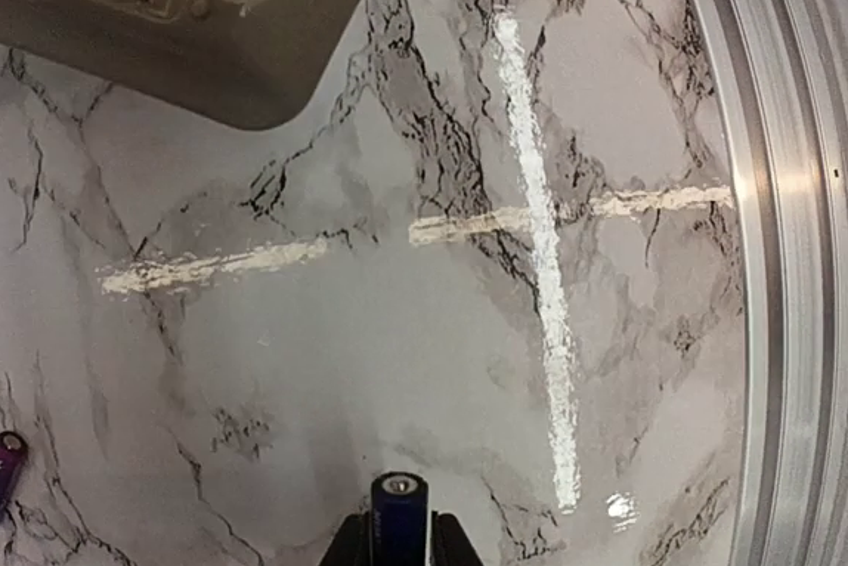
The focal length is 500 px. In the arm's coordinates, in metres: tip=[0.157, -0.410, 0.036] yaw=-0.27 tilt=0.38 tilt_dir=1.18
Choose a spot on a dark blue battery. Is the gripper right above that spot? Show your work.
Dark blue battery: pixel (398, 494)
Going straight down, the gripper lands at: (401, 535)
Offset right in the picture ≈ -0.001 m
Offset up in the picture ≈ 0.015 m
Picture right, in the arm's axes = (cos(yaw), sin(yaw)) = (cos(-0.27), sin(-0.27)) = (0.964, -0.267)
Picture up, in the arm's axes = (-sin(yaw), cos(yaw)) = (0.267, 0.964)
Move = offset right × picture right + offset up × picture up = -0.001 × (0.964, -0.267) + 0.015 × (0.267, 0.964) = (0.003, 0.015) m
Goal = tip + move = (0.157, -0.410) + (0.003, 0.015) = (0.160, -0.395) m
Length of the move = √(0.003² + 0.015²) = 0.015 m
Lined up (within 0.02 m)? 0.015 < 0.02, so yes
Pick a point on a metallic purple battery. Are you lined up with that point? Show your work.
Metallic purple battery: pixel (0, 472)
Going straight down, the gripper lands at: (401, 535)
Offset right in the picture ≈ -0.118 m
Offset up in the picture ≈ -0.001 m
Picture right, in the arm's axes = (cos(yaw), sin(yaw)) = (cos(-0.27), sin(-0.27)) = (0.964, -0.267)
Picture up, in the arm's axes = (-sin(yaw), cos(yaw)) = (0.267, 0.964)
Move = offset right × picture right + offset up × picture up = -0.118 × (0.964, -0.267) + (-0.001) × (0.267, 0.964) = (-0.114, 0.031) m
Goal = tip + move = (0.157, -0.410) + (-0.114, 0.031) = (0.043, -0.379) m
Length of the move = √((-0.114)² + 0.031²) = 0.118 m
Lined up (within 0.02 m)? 0.118 ≥ 0.02, so no
